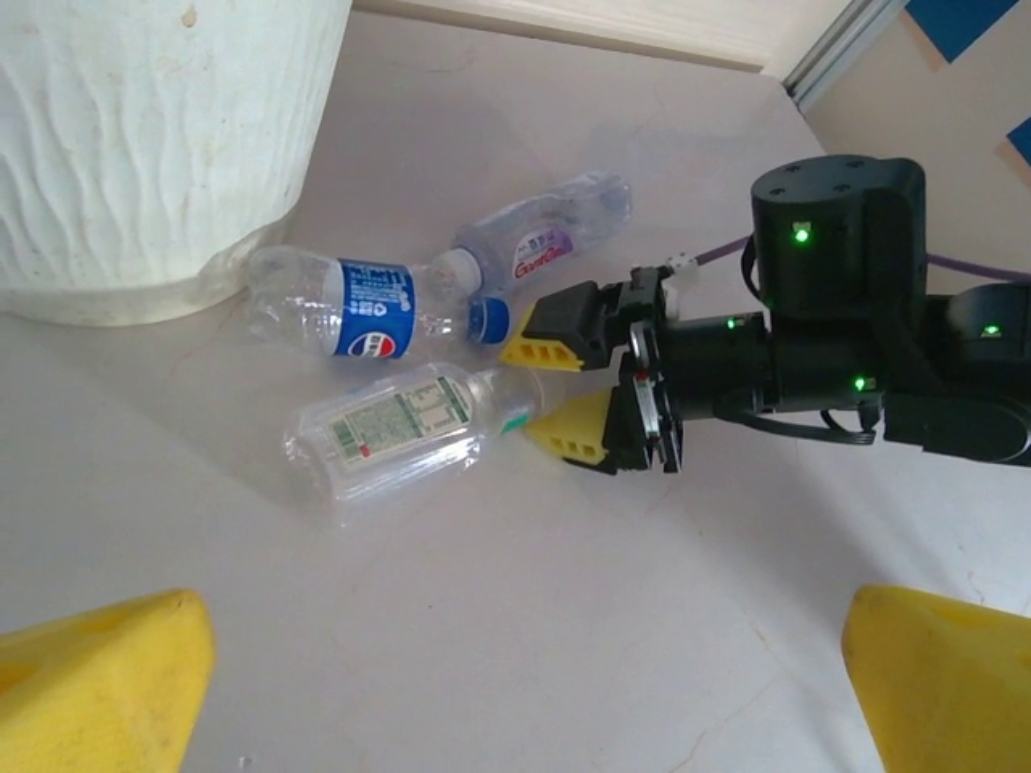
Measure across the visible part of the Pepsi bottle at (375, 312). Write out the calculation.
True span ≈ 5.5 cm
Edges: (370, 356), (382, 262)
Apparent span = √((382 − 370)² + (356 − 262)²) = 95 px
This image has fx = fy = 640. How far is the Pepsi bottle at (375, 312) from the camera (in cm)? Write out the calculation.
Distance = focal length × true span ÷ apparent span = 640 × 5.5 ÷ 95 = 37.1 cm
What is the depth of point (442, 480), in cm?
37.8
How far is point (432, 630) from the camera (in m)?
0.336
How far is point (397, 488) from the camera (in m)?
0.355
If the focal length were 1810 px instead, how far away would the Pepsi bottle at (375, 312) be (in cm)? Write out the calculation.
Distance = focal length × true span ÷ apparent span = 1810 × 5.5 ÷ 95 = 104.8 cm
